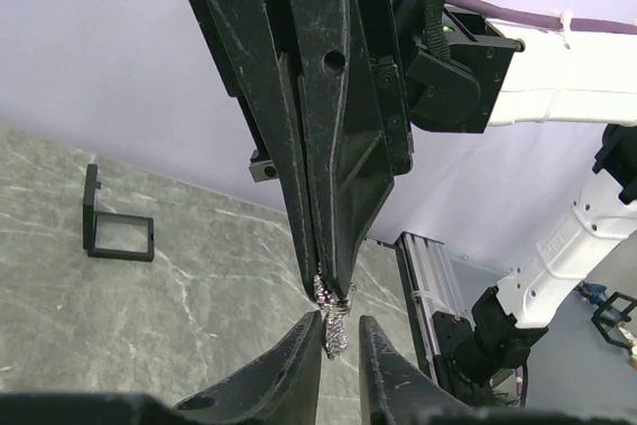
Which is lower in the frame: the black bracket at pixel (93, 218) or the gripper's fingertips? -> the gripper's fingertips
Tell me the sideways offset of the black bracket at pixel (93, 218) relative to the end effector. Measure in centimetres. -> left 27.5
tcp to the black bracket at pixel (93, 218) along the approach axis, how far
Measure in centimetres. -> 25.0
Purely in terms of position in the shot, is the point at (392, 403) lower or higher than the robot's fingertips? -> lower
